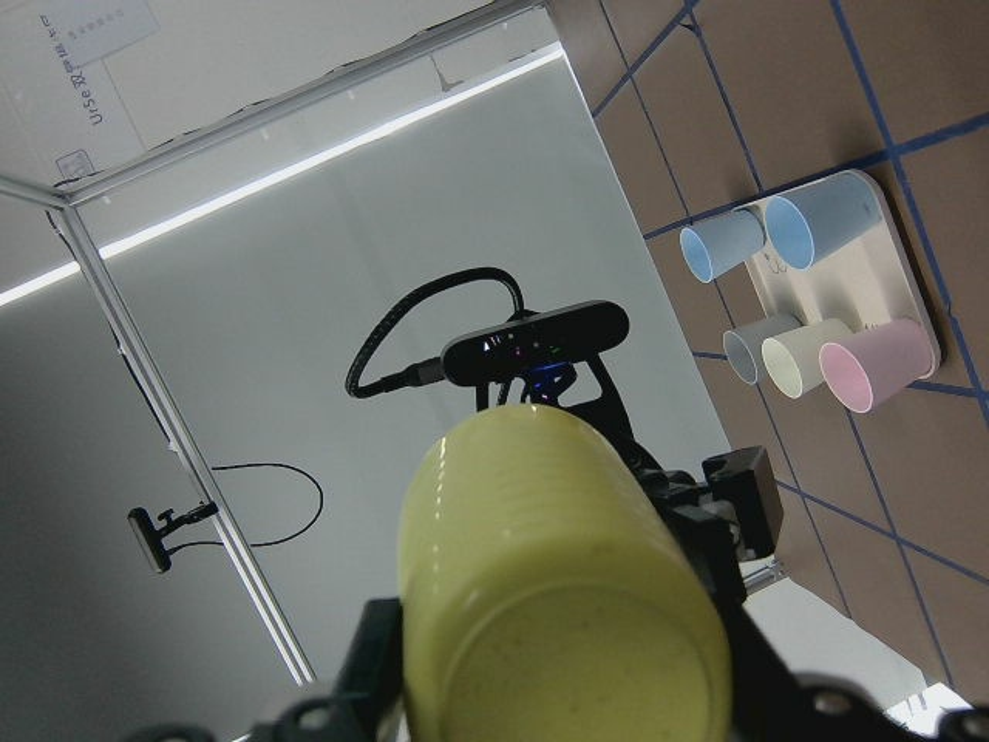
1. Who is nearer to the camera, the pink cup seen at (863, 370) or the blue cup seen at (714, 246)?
The pink cup is closer.
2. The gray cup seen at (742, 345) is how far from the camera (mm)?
It's about 982mm away.
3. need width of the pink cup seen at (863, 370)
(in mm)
That'd be about 64mm.
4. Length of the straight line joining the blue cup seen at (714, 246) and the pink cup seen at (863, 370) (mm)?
Looks like 280mm.
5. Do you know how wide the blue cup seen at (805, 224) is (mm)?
65mm
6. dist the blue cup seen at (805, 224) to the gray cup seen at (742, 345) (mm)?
approx 345mm
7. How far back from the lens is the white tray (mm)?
Its depth is about 744mm.
